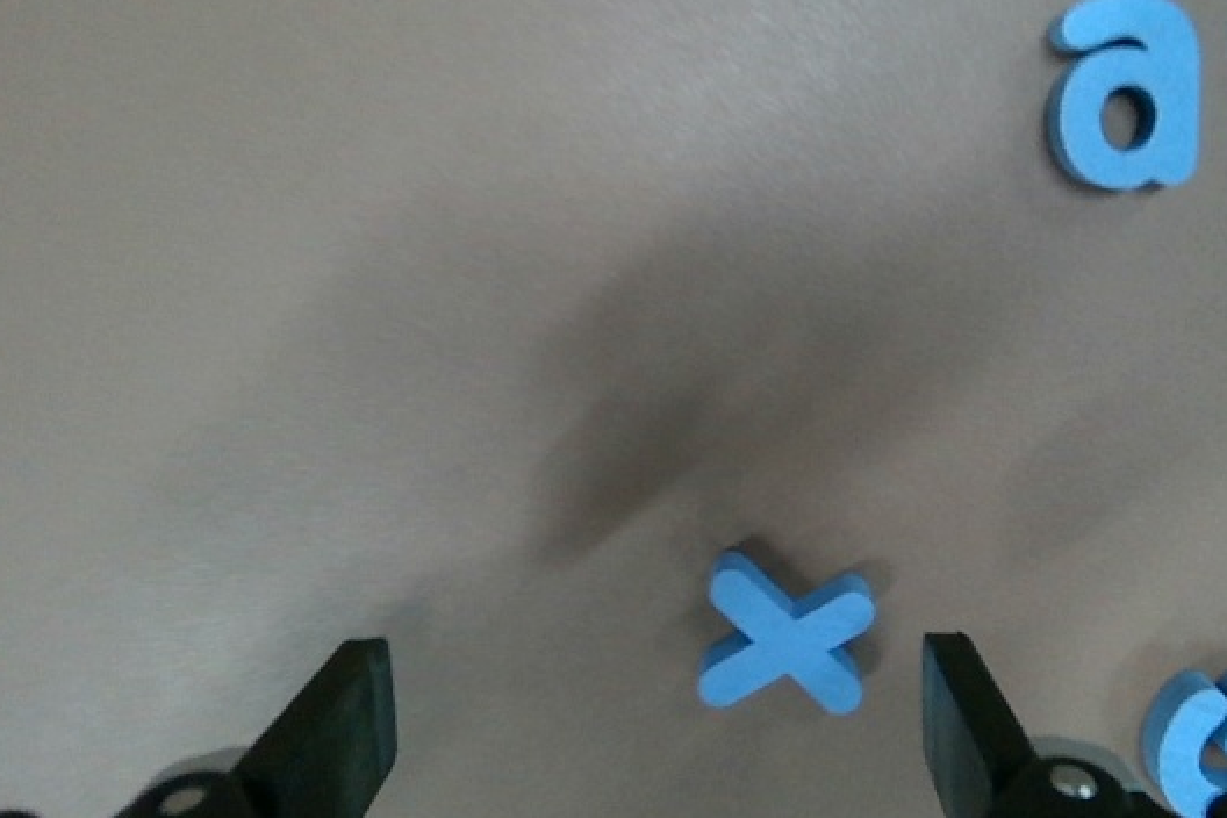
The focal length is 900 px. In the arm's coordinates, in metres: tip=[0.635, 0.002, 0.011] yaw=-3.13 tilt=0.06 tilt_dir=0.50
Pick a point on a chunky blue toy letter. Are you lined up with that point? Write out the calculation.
Chunky blue toy letter: at (1135, 40)
Where the gripper would land: (665, 618)
Offset right in the picture ≈ 0.082 m
Offset up in the picture ≈ 0.108 m
Picture right, in the arm's axes = (cos(yaw), sin(yaw)) = (cos(-3.13), sin(-3.13)) = (-1.000, -0.012)
Picture up, in the arm's axes = (-sin(yaw), cos(yaw)) = (0.012, -1.000)
Move = offset right × picture right + offset up × picture up = 0.082 × (-1.000, -0.012) + 0.108 × (0.012, -1.000) = (-0.081, -0.109) m
Goal = tip + move = (0.635, 0.002) + (-0.081, -0.109) = (0.554, -0.107) m
Length of the move = √((-0.081)² + (-0.109)²) = 0.136 m
Lined up (within 0.02 m)? 0.136 ≥ 0.02, so no
